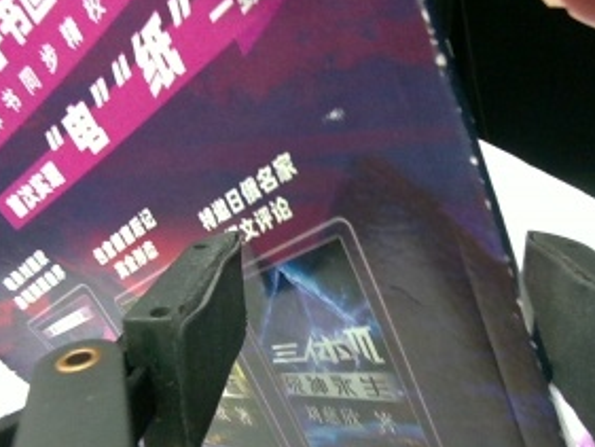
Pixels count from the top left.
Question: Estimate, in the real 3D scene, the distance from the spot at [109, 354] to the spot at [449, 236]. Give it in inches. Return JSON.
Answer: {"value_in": 2.4}

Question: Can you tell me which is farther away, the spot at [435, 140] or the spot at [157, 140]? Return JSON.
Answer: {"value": "spot at [157, 140]"}

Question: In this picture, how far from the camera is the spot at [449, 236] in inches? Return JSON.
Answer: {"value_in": 2.9}

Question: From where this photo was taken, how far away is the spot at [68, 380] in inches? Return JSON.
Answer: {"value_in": 3.0}

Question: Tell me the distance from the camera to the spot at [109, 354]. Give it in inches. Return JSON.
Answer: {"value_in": 3.2}

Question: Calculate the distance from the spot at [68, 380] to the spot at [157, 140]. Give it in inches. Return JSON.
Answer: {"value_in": 1.8}

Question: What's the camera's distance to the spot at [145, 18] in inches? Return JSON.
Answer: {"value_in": 3.3}

